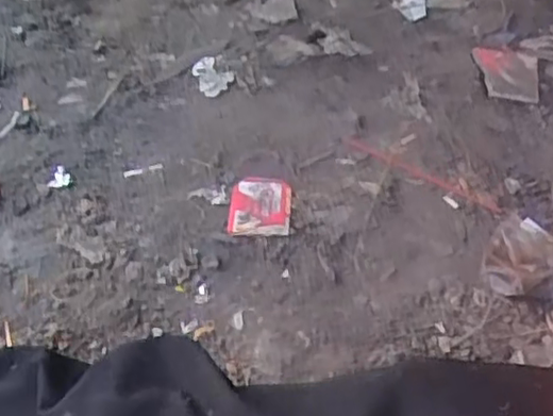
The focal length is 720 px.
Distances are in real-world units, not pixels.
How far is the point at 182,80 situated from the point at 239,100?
15.3cm

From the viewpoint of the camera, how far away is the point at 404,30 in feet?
3.93

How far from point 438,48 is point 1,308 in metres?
0.78

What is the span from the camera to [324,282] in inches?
32.88

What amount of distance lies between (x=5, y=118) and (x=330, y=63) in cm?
51.8

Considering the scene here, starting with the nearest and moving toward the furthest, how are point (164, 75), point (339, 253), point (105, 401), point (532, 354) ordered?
point (105, 401), point (532, 354), point (339, 253), point (164, 75)

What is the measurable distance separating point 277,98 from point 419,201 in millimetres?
304

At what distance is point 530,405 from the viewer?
37.4 cm

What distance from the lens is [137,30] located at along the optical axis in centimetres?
134.2

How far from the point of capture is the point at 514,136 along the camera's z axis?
3.318ft

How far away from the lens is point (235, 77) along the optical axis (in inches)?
44.41

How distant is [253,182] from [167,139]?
0.15 m

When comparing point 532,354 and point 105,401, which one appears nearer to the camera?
point 105,401

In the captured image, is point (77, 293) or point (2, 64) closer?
point (77, 293)

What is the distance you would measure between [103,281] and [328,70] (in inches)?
20.13

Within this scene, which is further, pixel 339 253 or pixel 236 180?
pixel 236 180

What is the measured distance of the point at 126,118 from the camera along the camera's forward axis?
108.9 cm

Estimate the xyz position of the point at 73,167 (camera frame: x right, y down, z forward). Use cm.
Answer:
(-28.6, -5.7, 100.6)

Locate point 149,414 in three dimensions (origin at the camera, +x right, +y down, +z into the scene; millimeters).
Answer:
(-84, 137, 472)

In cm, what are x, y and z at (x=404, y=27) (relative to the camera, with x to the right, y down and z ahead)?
(21.5, -30.4, 120.6)

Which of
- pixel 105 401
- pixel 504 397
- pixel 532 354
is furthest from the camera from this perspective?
pixel 532 354

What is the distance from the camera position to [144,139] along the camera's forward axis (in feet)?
3.35

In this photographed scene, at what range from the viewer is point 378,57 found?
114.2 cm
